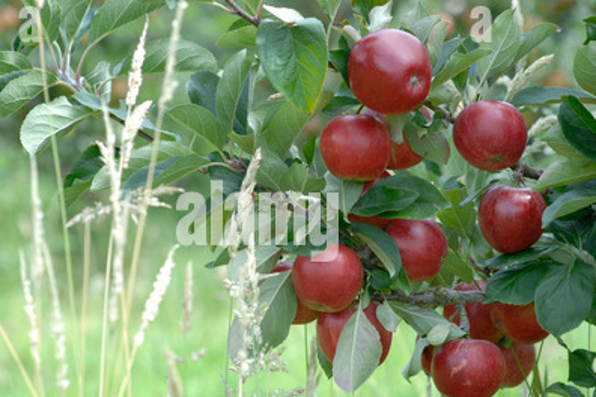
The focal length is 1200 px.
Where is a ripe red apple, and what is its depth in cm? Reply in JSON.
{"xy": [390, 71], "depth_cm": 97.9}
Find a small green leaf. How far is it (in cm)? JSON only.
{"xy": [294, 59], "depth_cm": 99.9}
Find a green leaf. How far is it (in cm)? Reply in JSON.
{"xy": [402, 199], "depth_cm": 105.4}
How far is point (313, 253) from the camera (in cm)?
105.4
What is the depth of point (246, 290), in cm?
100.3
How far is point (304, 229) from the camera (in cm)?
106.2
